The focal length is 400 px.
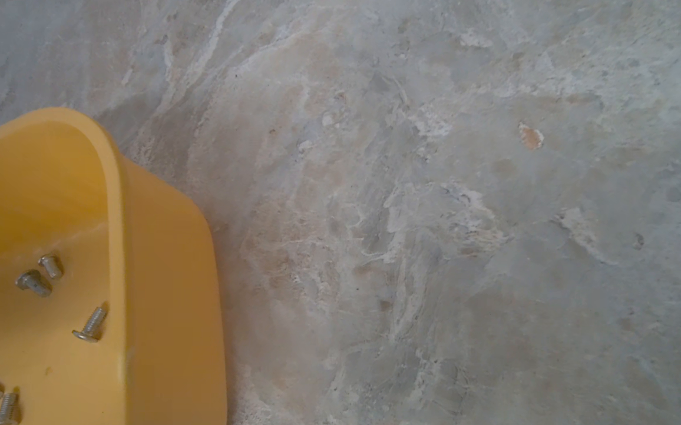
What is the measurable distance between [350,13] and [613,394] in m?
0.20

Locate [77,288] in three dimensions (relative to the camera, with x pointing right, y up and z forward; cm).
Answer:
(-14.4, -4.0, 23.3)

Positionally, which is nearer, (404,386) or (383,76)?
(404,386)

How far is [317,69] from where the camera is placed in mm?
212

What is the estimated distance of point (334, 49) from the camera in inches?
8.30

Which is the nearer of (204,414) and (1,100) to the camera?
(204,414)

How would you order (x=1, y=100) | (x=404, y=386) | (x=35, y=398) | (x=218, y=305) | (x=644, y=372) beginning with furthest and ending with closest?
(x=1, y=100) > (x=35, y=398) > (x=218, y=305) > (x=404, y=386) > (x=644, y=372)

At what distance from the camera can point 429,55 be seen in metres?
0.19

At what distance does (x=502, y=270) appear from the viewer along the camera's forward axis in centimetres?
14.8

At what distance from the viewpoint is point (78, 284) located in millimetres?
234

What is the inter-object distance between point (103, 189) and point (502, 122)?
19.2cm

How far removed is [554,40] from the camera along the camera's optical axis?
6.50 inches

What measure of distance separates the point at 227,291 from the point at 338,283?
0.06 m

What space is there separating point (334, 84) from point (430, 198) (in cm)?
7.7

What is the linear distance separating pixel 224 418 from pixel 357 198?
0.10 metres

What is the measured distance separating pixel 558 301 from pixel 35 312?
0.901 feet

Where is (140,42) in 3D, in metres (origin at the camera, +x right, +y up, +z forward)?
(-0.124, 0.098, 0.275)

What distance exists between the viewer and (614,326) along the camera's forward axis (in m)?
0.13

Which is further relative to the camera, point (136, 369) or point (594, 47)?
point (594, 47)

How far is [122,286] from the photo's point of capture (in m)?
0.13

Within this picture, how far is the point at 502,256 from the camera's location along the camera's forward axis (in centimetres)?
15.0

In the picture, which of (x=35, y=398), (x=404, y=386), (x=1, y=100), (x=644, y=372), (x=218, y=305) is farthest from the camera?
(x=1, y=100)

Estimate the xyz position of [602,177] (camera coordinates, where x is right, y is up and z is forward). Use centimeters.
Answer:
(10.0, 1.2, 14.2)
